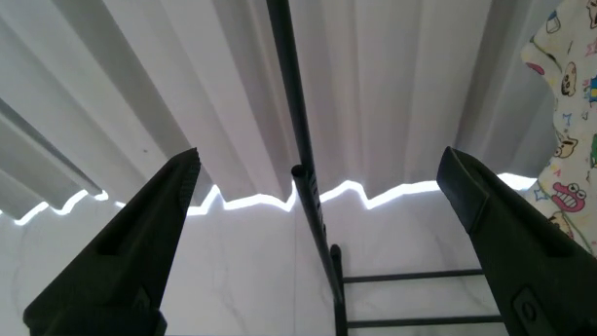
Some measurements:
What depth would a depth sensor at the camera report for the surface at 9,247, in cm? Digits only.
134.3
Depth reading at the surface at 398,307, in cm? Digits only.
103.0
Say the depth of the surface at 214,181. I need it in cm. Digits only.
123.4
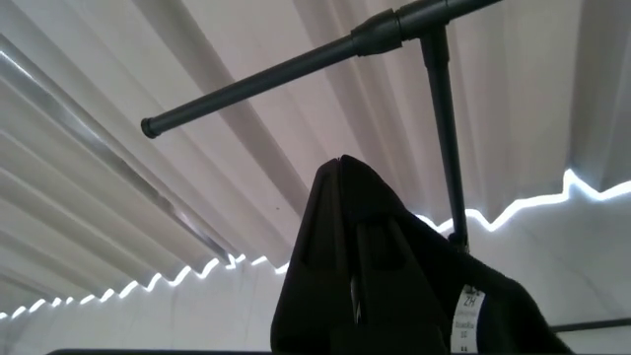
What depth would a depth sensor at the camera report for the surface at 491,208, in cm? Digits only.
116.4
Depth reading at the surface at 544,86, in cm? Digits only.
83.4
Say the depth of the surface at 20,179. I need it in cm. Digits only.
109.7
